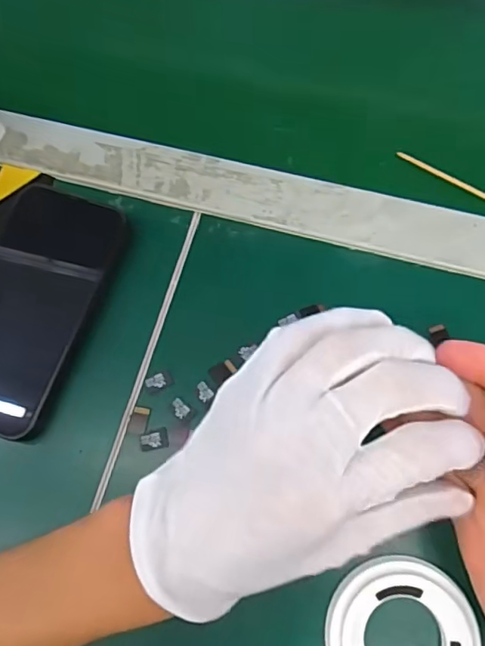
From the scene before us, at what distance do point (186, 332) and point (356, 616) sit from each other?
174 mm

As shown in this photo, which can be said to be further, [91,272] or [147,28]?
[147,28]

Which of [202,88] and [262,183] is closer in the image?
[262,183]

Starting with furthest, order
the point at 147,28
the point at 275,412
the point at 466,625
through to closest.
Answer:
the point at 147,28 > the point at 466,625 > the point at 275,412

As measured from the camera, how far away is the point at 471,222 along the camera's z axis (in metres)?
0.329

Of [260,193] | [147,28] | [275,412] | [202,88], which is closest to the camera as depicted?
[275,412]

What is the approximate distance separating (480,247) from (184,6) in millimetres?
703

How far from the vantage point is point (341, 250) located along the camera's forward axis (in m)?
0.328

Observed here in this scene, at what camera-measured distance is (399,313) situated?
0.325 meters

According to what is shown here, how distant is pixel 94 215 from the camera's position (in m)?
0.332

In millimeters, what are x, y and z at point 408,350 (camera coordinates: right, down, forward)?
(66, 11, 214)

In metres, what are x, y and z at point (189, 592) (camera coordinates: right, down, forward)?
(-0.023, 0.116, 0.232)

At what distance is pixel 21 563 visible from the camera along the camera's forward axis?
24.8 centimetres

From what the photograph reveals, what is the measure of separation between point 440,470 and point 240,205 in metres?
0.208

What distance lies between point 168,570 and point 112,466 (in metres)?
0.092

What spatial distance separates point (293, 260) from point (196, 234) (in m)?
0.064

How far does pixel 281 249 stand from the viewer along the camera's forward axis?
332 mm

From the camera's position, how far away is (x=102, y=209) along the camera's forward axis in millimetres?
333

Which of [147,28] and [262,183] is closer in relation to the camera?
[262,183]

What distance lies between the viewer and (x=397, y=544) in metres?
0.281

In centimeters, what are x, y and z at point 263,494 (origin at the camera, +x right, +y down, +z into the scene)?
(0.8, 6.5, 20.4)

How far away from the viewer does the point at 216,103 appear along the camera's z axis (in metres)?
0.922

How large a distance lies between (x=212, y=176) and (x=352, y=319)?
0.168 meters
